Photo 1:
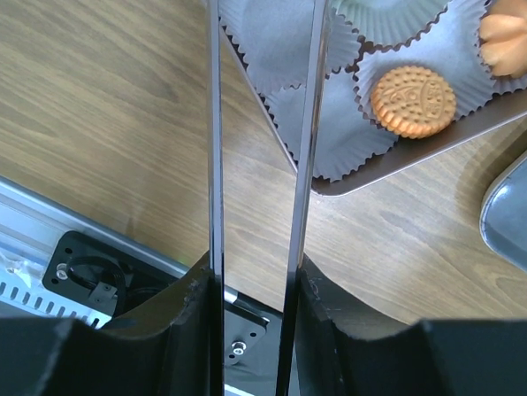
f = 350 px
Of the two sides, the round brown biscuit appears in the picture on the right.
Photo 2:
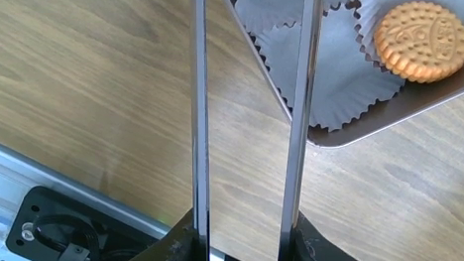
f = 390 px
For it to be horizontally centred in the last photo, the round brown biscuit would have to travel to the left.
